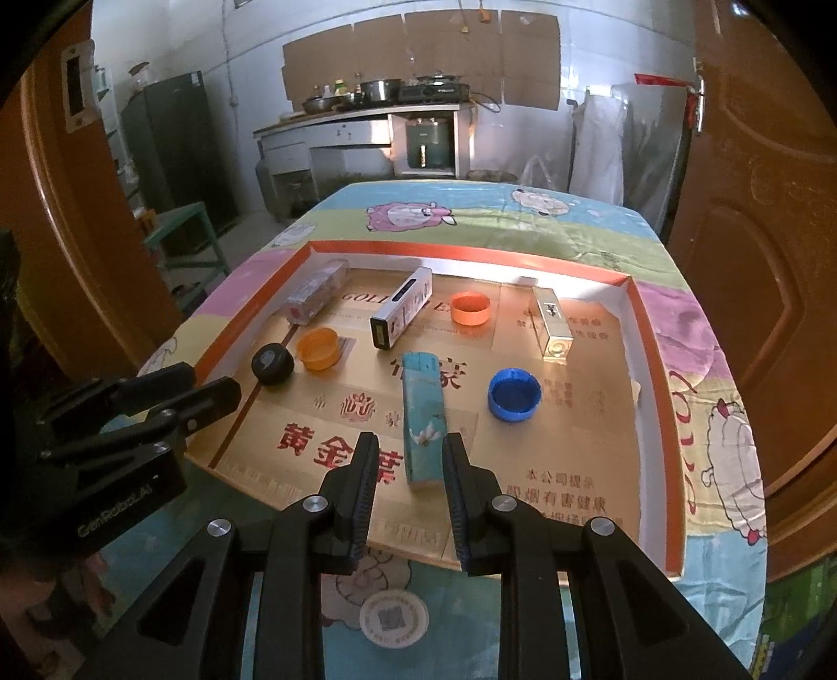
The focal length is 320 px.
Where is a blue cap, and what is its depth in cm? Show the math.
Pixel: (514, 394)
Edges: (487, 395), (542, 395)
Apparent size = 542 - 487 = 55 px
Physical size ~ 3.1 cm
Distance from the camera = focal length * physical size / apparent size = 320 * 3.1 / 55 = 18.0 cm
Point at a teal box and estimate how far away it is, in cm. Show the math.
Pixel: (422, 419)
Edges: (403, 420), (445, 419)
Apparent size = sqrt((445 - 403)**2 + (420 - 419)**2) = 42 px
Physical size ~ 2.2 cm
Distance from the camera = focal length * physical size / apparent size = 320 * 2.2 / 42 = 16.8 cm
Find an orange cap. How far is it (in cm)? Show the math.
Pixel: (318, 349)
Edges: (300, 359), (340, 339)
Apparent size = sqrt((340 - 300)**2 + (359 - 339)**2) = 45 px
Physical size ~ 3.1 cm
Distance from the camera = focal length * physical size / apparent size = 320 * 3.1 / 45 = 22.0 cm
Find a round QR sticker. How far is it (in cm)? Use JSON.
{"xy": [394, 619], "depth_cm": 10.4}
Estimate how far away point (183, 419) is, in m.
0.112
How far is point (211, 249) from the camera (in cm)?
188.1
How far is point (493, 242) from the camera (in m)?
0.324
